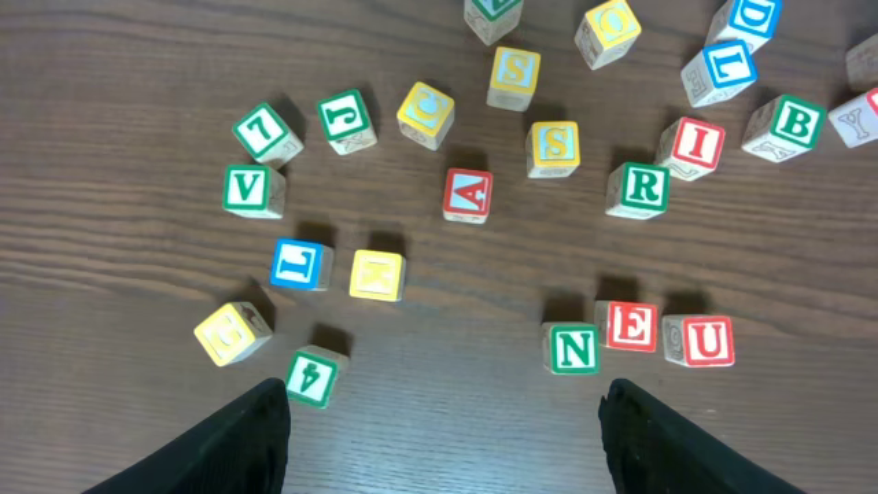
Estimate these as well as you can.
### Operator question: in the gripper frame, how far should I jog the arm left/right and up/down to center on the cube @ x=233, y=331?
Left by 132 millimetres, then down by 101 millimetres.

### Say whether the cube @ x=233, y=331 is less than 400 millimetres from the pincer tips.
Yep.

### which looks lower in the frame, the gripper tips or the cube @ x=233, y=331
The gripper tips.

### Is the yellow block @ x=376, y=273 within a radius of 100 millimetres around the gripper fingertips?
Nope.

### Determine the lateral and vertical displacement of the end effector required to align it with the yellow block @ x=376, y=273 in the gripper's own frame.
Left by 41 millimetres, then down by 68 millimetres.

